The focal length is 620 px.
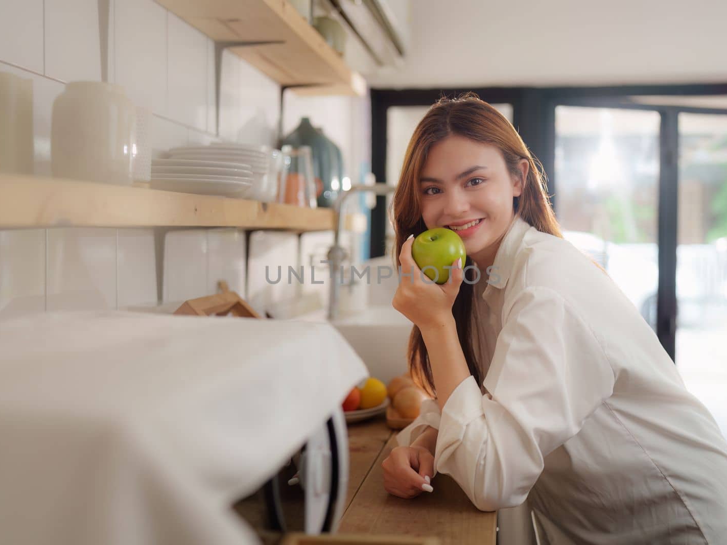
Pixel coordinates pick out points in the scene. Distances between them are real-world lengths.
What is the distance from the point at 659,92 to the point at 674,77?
93 millimetres

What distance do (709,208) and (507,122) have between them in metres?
2.43

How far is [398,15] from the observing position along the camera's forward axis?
238cm

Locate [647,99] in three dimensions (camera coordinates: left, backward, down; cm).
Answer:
(-140, -300, -85)

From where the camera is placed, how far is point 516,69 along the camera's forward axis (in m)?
2.97

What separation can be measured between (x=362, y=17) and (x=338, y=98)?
792 millimetres

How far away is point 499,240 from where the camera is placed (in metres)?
1.31

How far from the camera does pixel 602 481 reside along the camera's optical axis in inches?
41.8

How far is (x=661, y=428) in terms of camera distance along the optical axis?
3.43 ft

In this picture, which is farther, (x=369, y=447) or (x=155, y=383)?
(x=369, y=447)

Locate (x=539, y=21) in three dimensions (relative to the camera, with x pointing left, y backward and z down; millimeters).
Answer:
(-842, -2916, -1198)

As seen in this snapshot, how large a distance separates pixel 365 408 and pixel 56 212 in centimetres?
106

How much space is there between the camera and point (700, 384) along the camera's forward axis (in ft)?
10.8

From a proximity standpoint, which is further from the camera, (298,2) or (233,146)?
(298,2)

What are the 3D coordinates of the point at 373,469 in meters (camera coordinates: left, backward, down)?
(-0.02, -1.17, 0.37)

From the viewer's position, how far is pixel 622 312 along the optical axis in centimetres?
103

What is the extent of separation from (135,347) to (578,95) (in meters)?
2.90

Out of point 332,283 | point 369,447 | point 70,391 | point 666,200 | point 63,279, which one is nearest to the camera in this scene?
point 70,391

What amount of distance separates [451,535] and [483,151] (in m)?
0.75

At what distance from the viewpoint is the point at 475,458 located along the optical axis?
89cm

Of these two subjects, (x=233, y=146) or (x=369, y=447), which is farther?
(x=369, y=447)

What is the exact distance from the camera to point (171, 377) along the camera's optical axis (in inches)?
17.7

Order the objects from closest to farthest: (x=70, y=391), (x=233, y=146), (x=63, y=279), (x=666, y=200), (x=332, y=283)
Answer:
(x=70, y=391)
(x=63, y=279)
(x=233, y=146)
(x=332, y=283)
(x=666, y=200)
